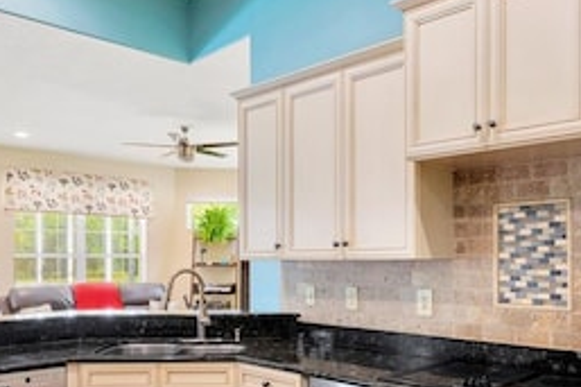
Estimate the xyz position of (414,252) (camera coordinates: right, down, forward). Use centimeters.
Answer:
(53, 26, 247)

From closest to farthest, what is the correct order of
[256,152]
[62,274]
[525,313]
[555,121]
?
[555,121] → [525,313] → [256,152] → [62,274]

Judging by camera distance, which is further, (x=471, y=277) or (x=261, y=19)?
(x=261, y=19)

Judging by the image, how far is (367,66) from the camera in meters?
2.74

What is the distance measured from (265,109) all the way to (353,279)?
101cm

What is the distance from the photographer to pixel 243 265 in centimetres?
427

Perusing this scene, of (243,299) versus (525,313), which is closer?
(525,313)

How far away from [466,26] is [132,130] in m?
5.28

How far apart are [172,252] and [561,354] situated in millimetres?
7976

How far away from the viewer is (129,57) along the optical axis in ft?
13.6

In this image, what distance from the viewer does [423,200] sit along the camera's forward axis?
2.53 metres

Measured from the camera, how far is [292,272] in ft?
11.2

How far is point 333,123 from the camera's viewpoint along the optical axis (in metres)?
2.85

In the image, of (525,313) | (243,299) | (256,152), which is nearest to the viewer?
(525,313)

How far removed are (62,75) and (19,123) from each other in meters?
2.41

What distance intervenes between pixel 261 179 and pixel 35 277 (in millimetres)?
6228

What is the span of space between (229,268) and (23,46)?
6270mm

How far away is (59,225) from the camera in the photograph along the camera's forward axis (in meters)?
8.66

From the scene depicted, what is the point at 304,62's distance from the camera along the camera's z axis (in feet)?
11.3

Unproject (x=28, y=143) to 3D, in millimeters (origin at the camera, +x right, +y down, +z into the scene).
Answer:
(-3295, -575, 7958)

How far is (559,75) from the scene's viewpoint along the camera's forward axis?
1.99 metres

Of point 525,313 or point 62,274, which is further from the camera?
point 62,274

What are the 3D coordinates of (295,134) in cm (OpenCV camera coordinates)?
(3, -28, 304)
